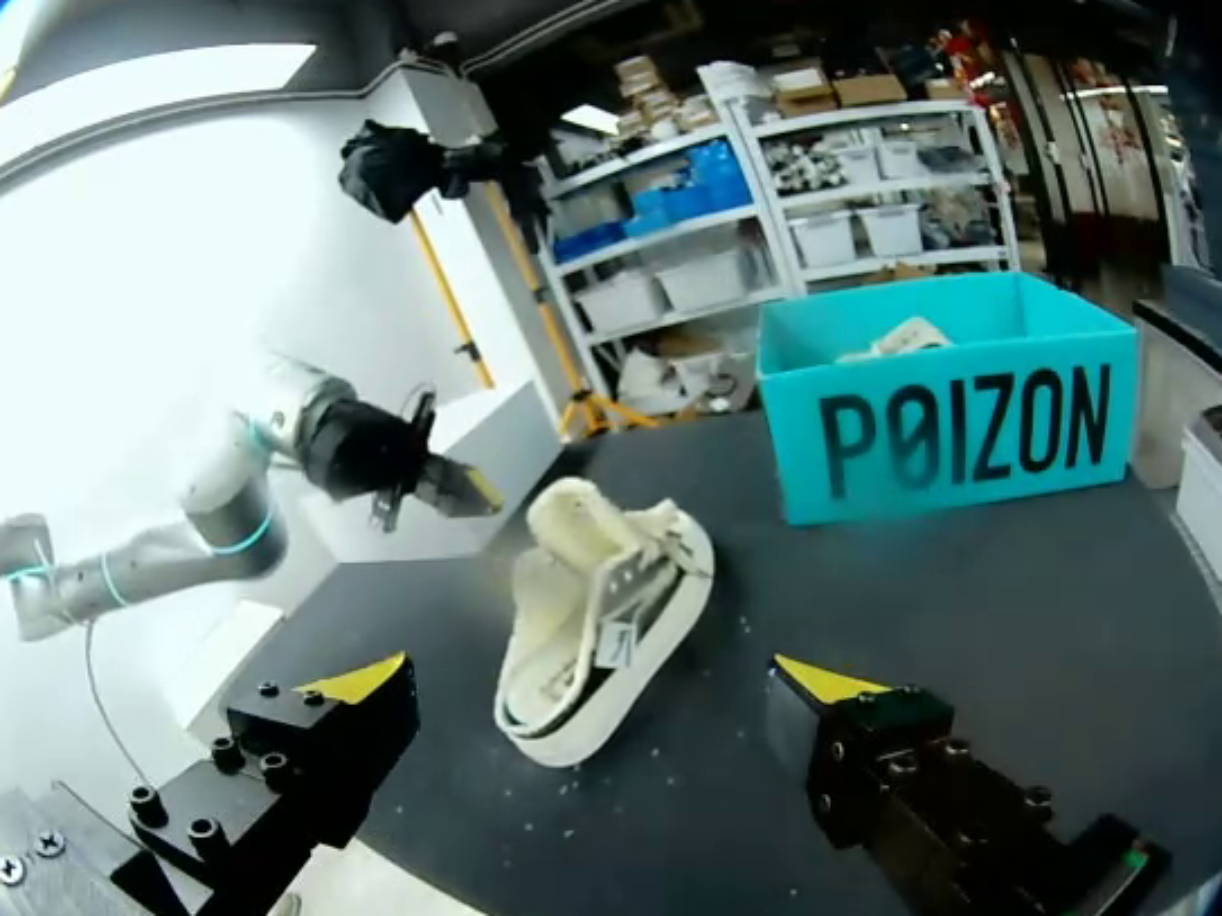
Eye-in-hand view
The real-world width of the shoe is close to 12.9 cm.
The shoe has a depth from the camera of 33.3 cm.
